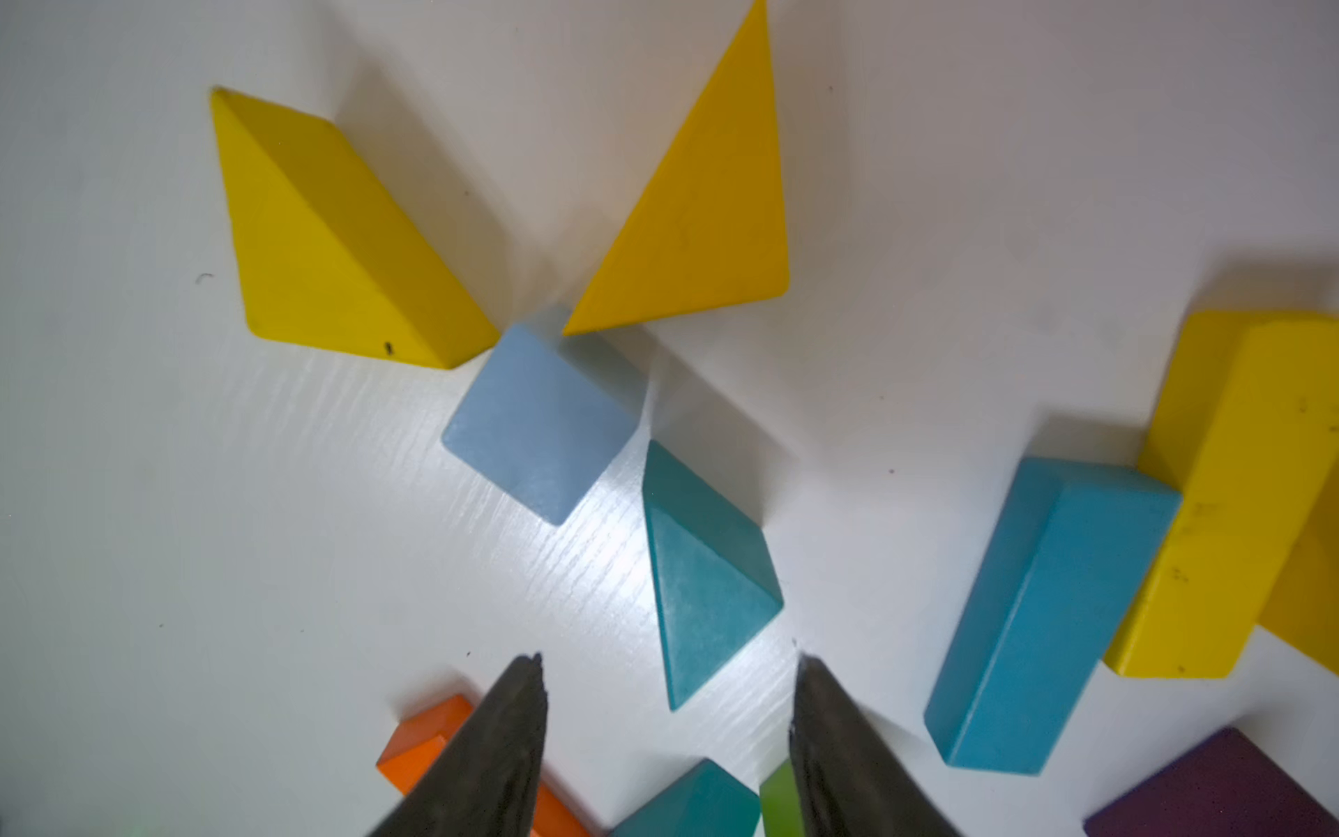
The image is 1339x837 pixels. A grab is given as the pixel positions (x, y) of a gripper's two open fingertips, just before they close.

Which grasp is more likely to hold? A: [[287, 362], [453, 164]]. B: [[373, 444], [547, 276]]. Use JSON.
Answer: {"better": "A", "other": "blocked"}

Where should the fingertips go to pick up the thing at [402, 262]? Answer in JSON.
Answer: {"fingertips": [[306, 363], [443, 172]]}

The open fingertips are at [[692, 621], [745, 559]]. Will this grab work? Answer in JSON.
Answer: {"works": false, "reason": "too_narrow"}

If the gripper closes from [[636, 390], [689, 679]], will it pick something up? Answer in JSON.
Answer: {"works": false, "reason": "blocked"}

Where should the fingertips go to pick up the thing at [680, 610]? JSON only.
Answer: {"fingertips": [[618, 555], [809, 540]]}

